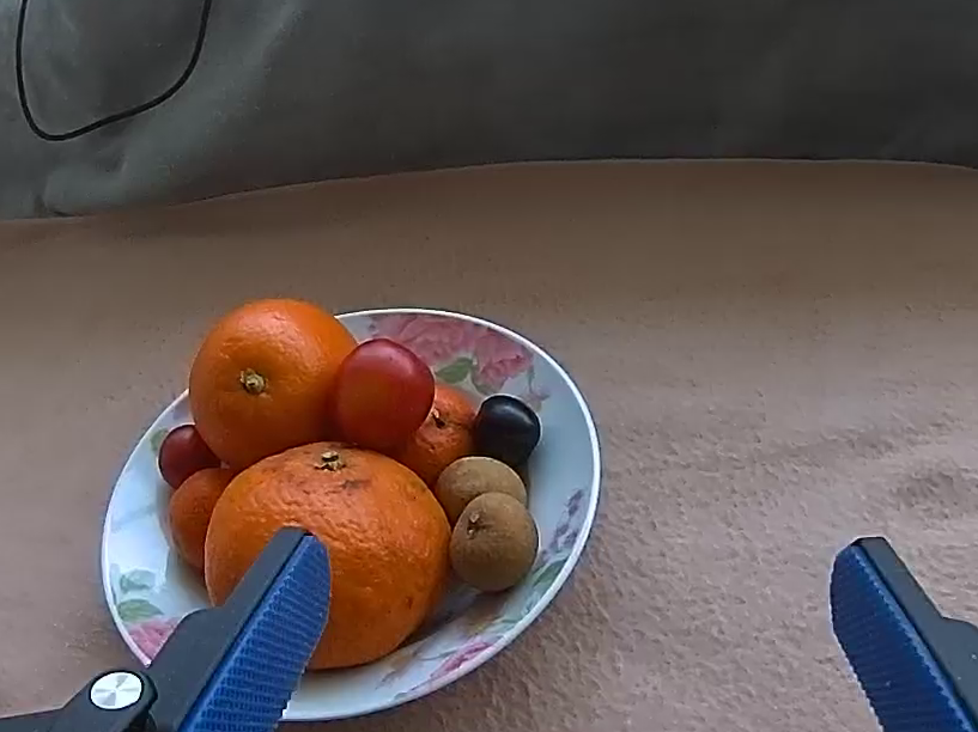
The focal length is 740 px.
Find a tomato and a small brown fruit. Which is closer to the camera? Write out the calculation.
Tomato: pixel (380, 396), depth: about 22.0 cm
Small brown fruit: pixel (493, 542), depth: about 19.8 cm
Comparison: 19.8 < 22.0
Answer: small brown fruit
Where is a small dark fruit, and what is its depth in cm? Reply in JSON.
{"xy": [506, 428], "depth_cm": 24.2}
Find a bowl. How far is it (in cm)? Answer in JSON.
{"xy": [153, 591], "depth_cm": 21.1}
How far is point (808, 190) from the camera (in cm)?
38.8
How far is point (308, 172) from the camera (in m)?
0.412
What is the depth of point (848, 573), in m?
0.106
